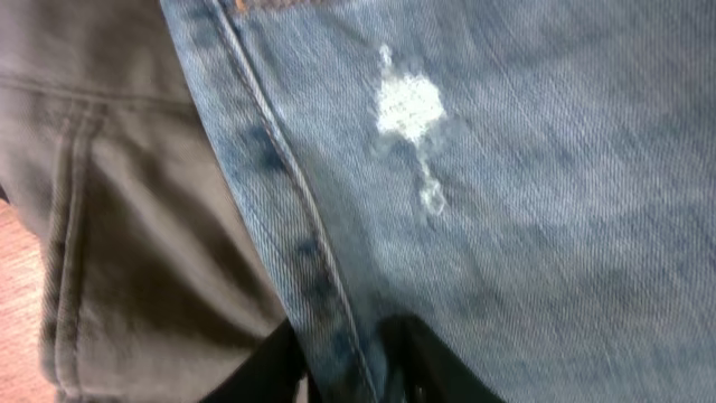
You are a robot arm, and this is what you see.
For alignment with the jeans at (463, 141), how much vertical motion in the tool frame does the gripper need?
5 centimeters up

can u tell if the jeans at (463, 141) is left or right of gripper
right

Would moving the gripper 3.3 centimeters in its pointing direction leave it still before the jeans at (463, 141)?
no

